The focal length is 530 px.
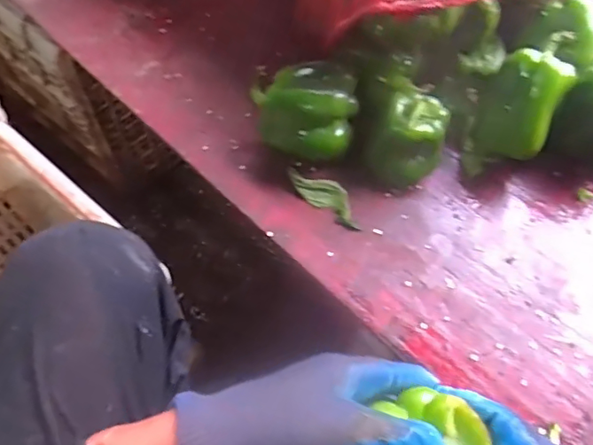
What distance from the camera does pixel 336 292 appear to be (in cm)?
47.3

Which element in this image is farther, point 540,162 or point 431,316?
point 540,162

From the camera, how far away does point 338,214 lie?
51.3 cm

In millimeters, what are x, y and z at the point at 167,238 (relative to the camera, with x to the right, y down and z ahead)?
(-217, 28, 899)

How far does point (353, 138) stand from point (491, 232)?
16.2cm

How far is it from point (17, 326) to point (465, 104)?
46.5 cm

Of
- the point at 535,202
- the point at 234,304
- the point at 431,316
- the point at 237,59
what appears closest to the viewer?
the point at 431,316

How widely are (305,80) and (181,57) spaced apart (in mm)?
193

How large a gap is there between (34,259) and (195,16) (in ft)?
1.398

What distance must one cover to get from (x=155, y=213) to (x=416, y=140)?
558 millimetres

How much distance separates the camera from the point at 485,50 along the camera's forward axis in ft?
1.768

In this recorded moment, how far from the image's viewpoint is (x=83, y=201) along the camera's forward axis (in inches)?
23.81

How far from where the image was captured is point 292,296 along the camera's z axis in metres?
0.836

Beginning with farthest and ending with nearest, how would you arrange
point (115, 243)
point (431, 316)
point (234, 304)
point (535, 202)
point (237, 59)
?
point (234, 304) → point (237, 59) → point (535, 202) → point (431, 316) → point (115, 243)

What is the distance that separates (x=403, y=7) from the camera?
0.423 m

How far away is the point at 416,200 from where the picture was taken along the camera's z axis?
525 millimetres

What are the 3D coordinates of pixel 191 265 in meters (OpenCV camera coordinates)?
(-0.175, 0.071, 0.882)

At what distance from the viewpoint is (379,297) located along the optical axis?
0.472 m

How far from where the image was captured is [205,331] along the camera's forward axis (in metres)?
0.843

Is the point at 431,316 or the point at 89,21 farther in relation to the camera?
the point at 89,21

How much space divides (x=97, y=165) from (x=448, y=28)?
0.627 m

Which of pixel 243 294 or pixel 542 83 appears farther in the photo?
pixel 243 294

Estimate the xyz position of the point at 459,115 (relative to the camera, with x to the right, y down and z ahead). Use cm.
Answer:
(17.4, -11.4, 57.1)
